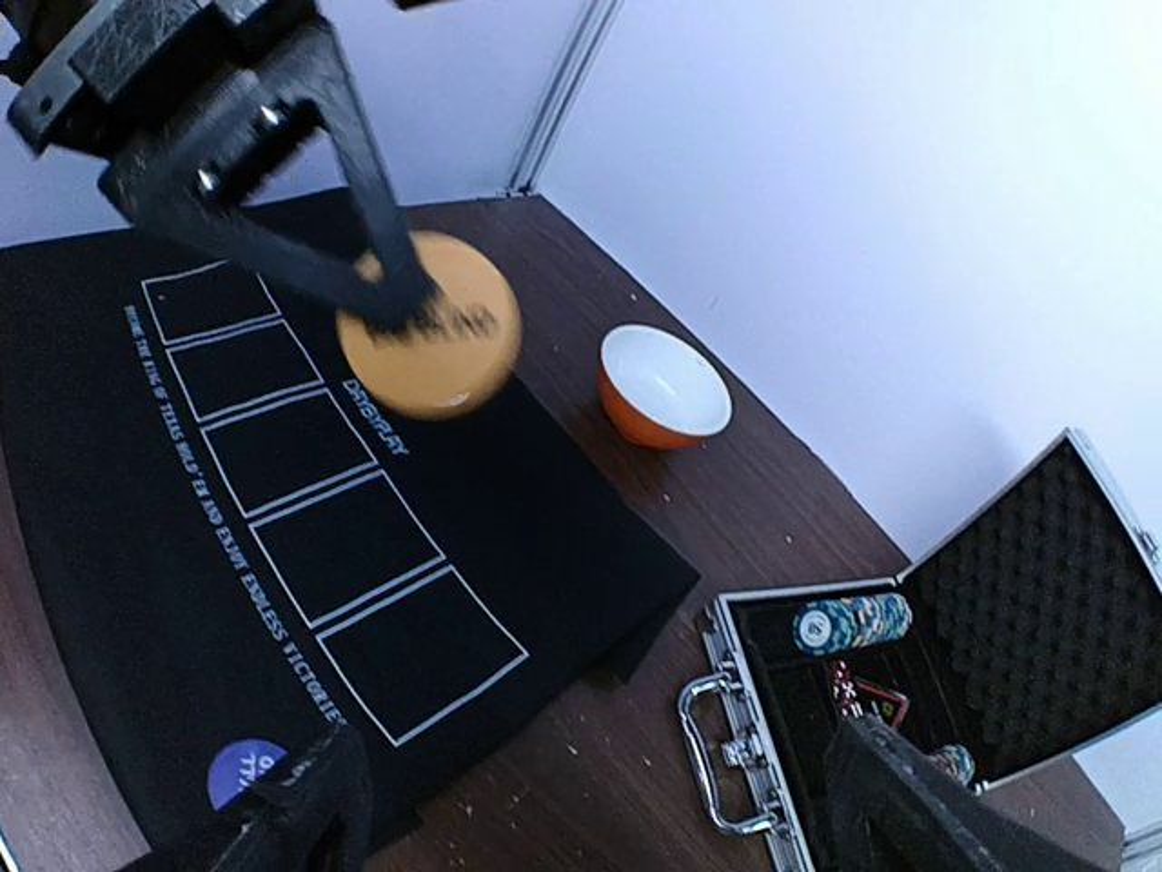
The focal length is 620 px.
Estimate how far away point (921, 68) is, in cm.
43.5
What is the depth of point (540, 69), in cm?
65.0
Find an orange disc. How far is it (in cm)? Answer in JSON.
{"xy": [429, 371], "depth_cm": 15.5}
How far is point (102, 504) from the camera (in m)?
0.270
